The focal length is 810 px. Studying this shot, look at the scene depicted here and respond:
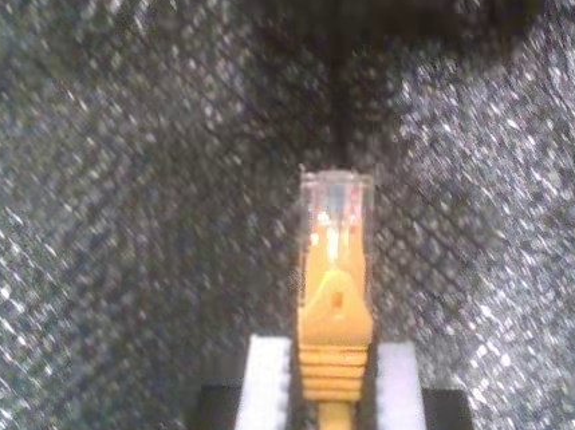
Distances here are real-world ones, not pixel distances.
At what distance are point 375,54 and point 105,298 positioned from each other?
0.149 m

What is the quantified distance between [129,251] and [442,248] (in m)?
0.128

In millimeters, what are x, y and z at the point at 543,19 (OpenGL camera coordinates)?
(101, 77, -314)

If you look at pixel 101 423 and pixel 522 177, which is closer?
pixel 522 177

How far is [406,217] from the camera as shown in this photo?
1.068 feet

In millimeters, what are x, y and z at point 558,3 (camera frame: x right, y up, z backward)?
(106, 83, -313)

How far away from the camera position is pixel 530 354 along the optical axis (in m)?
0.320

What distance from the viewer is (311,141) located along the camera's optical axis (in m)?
0.329

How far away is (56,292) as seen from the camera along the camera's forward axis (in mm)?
349

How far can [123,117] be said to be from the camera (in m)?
0.341

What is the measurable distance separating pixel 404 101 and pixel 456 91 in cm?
2.1

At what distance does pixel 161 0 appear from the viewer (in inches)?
13.19

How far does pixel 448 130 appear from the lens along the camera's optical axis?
322mm

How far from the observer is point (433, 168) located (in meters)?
0.323

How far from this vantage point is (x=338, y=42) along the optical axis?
326mm

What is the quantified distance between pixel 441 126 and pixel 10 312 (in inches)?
7.67

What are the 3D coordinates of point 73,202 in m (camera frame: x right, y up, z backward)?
(-0.089, 0.005, -0.346)

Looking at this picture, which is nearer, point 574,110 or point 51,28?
point 574,110

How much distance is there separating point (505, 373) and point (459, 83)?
0.381ft
